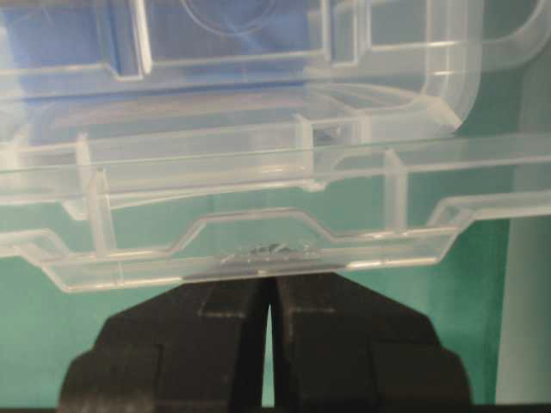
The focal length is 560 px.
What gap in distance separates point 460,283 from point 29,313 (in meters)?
0.269

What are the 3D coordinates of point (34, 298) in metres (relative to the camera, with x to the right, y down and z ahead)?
(-0.142, 0.050, 0.336)

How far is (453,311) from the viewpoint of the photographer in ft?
1.197

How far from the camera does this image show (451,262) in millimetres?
357

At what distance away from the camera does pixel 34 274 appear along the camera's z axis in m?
0.332

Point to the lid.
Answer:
[259, 202]

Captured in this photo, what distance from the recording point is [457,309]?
365 millimetres

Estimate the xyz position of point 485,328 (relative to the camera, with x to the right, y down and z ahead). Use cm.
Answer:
(14.3, 7.7, 37.5)

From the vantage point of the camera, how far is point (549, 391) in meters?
0.395

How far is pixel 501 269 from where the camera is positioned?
1.199 ft

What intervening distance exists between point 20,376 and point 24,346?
2.1 centimetres

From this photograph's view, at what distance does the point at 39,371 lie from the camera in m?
0.349

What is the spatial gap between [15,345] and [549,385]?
1.179ft

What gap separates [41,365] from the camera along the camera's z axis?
0.348m
